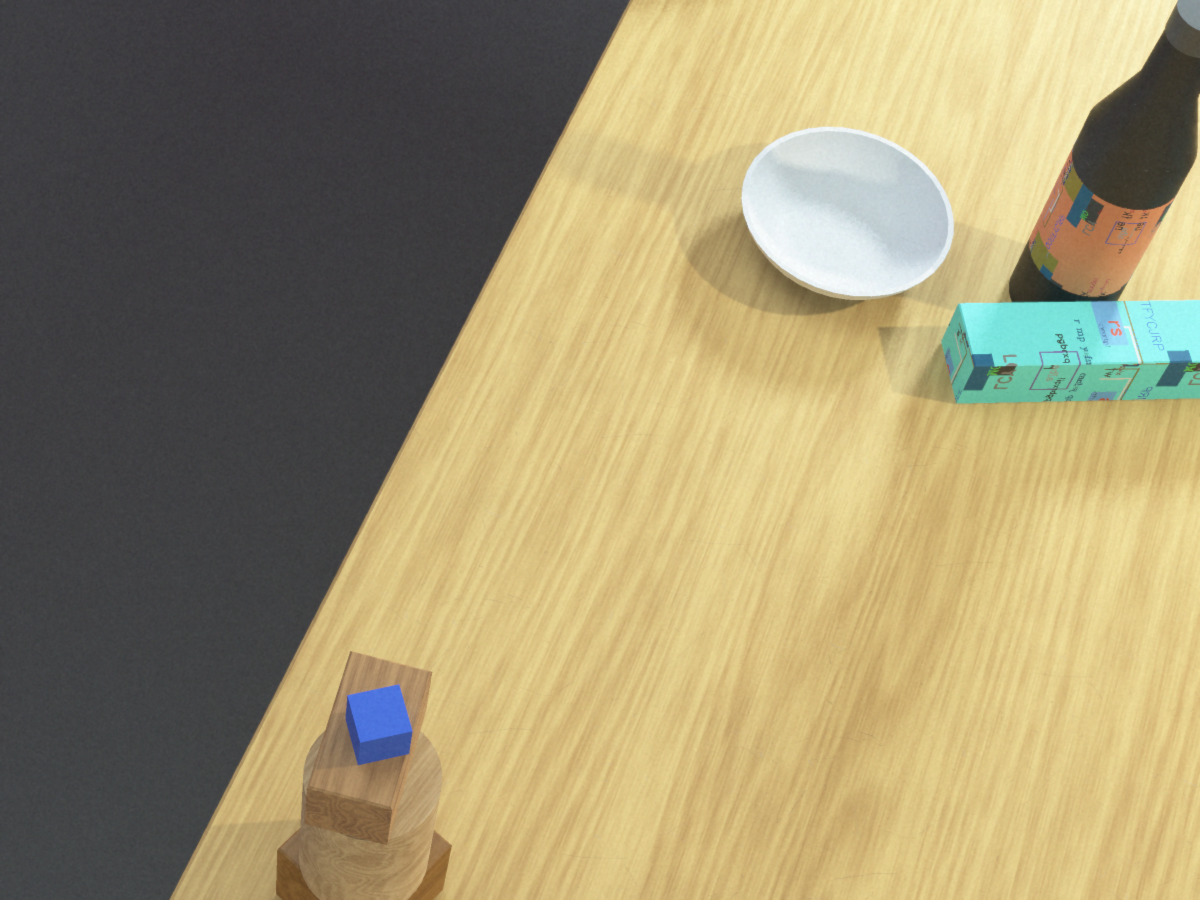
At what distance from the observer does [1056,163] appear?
1310 millimetres

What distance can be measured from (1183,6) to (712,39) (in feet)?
1.126

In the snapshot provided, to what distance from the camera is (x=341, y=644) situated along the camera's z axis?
107.1cm

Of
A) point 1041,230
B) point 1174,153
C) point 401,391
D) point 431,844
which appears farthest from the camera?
point 401,391

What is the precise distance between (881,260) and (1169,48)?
0.745 ft

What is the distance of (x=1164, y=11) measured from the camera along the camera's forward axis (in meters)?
1.395

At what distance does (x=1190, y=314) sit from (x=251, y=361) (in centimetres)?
126.9

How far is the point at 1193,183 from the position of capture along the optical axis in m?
1.317

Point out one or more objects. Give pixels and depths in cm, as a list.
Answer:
- bowl (847, 213): 126.1 cm
- bottle (1118, 177): 112.7 cm

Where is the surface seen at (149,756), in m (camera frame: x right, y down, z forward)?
(-0.416, 0.283, 2.023)

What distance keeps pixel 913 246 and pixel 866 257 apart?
28 millimetres

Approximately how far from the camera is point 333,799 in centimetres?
84.7

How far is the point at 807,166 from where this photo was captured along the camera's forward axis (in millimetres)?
1264

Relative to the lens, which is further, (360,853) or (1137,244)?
(1137,244)

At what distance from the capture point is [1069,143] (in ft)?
4.333

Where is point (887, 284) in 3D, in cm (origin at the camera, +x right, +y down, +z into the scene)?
(16.1, -9.3, 122.8)

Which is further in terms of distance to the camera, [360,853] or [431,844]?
[431,844]

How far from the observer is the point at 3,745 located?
2.010 m
